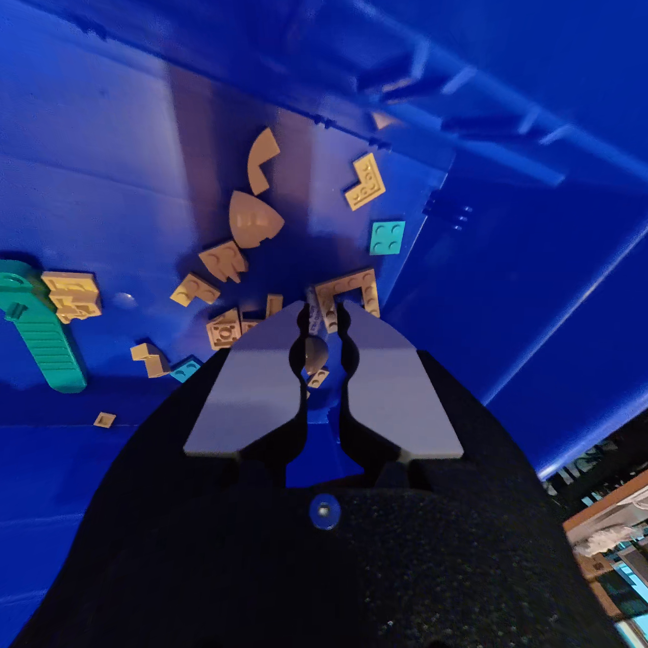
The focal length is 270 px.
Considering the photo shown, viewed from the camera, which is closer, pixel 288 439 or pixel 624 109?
pixel 624 109

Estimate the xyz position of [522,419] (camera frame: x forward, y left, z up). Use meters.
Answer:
(0.088, -0.064, -0.031)

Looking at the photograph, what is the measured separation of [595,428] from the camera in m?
0.073

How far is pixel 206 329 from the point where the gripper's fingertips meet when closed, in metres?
0.064

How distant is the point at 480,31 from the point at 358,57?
0.99 inches

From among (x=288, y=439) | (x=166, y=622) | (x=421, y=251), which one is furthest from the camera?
(x=421, y=251)

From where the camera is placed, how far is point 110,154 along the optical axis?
0.094 metres

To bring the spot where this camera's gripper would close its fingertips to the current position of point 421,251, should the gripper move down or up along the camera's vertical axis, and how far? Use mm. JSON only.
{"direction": "up", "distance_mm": 27}

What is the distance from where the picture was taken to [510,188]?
0.098 meters

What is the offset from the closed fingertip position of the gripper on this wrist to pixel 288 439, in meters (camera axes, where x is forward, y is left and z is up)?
(-0.074, 0.009, -0.039)

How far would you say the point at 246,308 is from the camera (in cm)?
14.2

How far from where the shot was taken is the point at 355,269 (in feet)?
0.469

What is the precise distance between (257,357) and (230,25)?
3.28 inches

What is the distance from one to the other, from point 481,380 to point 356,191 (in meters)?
0.092

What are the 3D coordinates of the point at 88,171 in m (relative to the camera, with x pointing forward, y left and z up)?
(0.096, 0.083, 0.054)

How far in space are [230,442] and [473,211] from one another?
120mm

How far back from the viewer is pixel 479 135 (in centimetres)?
6.4

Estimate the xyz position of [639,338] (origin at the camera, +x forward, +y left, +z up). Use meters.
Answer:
(0.066, -0.076, -0.003)

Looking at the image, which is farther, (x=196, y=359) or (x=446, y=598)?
(x=196, y=359)

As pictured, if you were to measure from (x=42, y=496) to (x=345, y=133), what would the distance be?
0.219m

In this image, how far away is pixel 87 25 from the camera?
77 mm

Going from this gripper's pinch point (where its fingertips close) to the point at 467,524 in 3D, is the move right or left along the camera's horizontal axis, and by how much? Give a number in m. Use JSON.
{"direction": "right", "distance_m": 0.026}

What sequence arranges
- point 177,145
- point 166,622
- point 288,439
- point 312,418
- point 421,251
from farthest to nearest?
point 312,418 → point 421,251 → point 177,145 → point 288,439 → point 166,622

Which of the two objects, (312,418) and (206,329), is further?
(312,418)

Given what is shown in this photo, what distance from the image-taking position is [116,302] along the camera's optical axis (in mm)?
125

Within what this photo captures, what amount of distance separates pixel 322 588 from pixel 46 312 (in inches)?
5.72

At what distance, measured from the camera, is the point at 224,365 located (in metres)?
0.087
